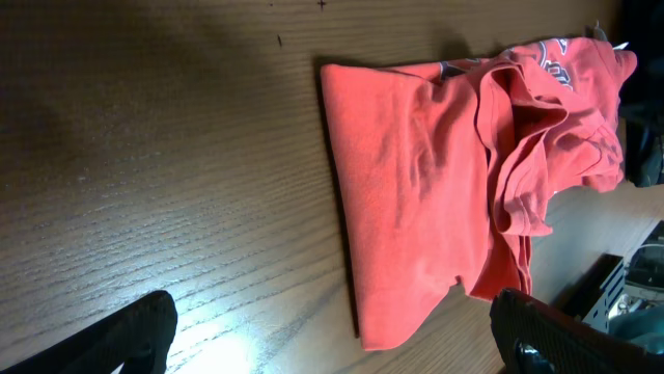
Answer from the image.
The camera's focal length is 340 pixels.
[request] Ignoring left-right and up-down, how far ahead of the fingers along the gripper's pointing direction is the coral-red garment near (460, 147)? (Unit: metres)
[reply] 0.148 metres
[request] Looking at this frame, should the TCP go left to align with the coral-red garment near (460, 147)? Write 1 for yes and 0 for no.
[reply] 0
